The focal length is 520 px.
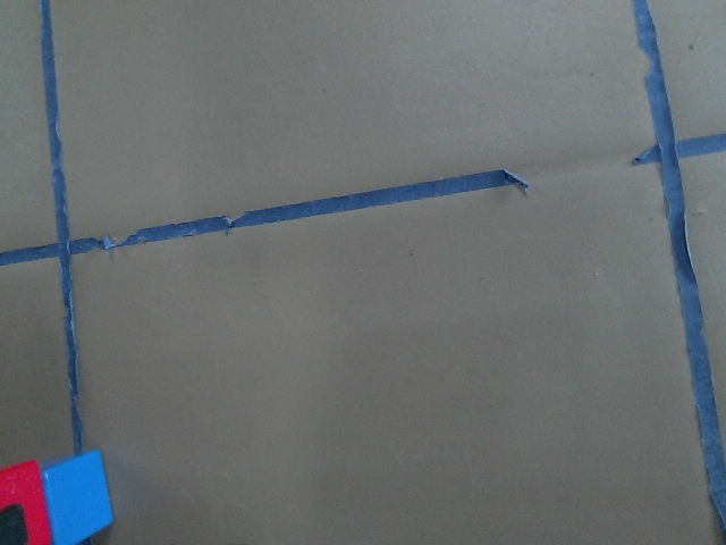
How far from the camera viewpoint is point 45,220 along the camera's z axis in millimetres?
376

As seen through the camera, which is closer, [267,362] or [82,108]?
[267,362]

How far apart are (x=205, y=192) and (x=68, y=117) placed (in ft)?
0.406

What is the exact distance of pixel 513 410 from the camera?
0.307 meters

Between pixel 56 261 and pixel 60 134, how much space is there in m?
0.092

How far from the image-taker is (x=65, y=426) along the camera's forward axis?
0.365m

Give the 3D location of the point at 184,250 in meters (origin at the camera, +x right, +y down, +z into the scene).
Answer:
(-0.121, -0.014, 0.354)

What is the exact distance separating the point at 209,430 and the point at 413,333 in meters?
0.149

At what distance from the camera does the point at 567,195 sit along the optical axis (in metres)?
0.307

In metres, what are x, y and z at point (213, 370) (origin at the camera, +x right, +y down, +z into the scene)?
(-0.099, 0.066, 0.345)

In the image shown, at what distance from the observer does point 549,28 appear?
12.33 inches

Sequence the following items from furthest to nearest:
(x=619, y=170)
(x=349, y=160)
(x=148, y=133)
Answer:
(x=148, y=133) > (x=349, y=160) > (x=619, y=170)

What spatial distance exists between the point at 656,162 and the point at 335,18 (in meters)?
0.216

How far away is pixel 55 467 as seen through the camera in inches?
12.51

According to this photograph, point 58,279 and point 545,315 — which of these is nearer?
point 545,315

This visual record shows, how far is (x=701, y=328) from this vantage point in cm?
29.0

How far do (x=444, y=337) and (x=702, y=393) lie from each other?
0.144 m

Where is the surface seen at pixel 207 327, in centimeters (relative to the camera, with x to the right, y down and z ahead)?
(-10.4, 3.8, 34.8)

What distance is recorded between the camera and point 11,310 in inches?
14.90

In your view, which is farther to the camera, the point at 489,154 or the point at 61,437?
the point at 61,437

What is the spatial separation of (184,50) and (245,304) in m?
0.181

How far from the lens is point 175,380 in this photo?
351mm

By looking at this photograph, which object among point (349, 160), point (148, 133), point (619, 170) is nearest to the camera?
point (619, 170)
